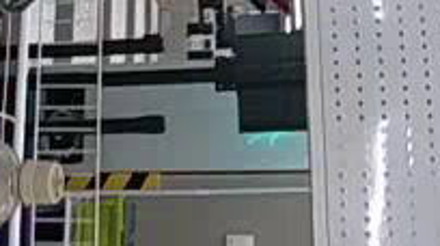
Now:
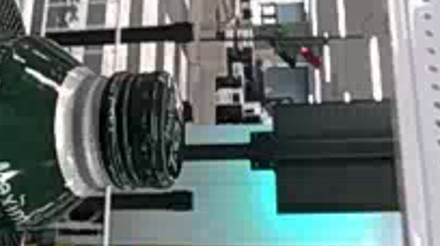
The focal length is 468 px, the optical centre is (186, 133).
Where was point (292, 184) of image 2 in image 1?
[251, 104]
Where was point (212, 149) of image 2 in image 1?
[178, 74]
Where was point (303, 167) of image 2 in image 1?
[260, 90]
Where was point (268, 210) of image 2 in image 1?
[232, 133]
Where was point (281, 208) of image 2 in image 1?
[242, 128]
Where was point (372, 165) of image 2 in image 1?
hidden
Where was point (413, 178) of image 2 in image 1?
[315, 55]
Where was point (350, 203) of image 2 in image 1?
[300, 120]
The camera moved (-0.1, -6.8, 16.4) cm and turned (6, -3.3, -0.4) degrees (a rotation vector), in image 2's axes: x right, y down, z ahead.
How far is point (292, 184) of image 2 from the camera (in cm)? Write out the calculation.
In image 1: (251, 104)
Lens distortion: small
With the camera's turn undone = (251, 104) rotated by (-6, 3.3, 0.4) degrees = (279, 154)
Parallax in y = 154 − 184 = -30 px
Pixels from centre = 154 − 133 = 21 px
Depth = (focal length × move down − pixels from centre × move ahead) ÷ parallax = (468 × (-6.8) − 21 × 16.4) ÷ (-30) = (-3182.4 − 344.4) ÷ (-30) = -3526.8 ÷ (-30) = 117.6 cm
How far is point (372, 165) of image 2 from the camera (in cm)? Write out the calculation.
In image 1: hidden, so can't triangulate
Depth ≈ 112.1 cm
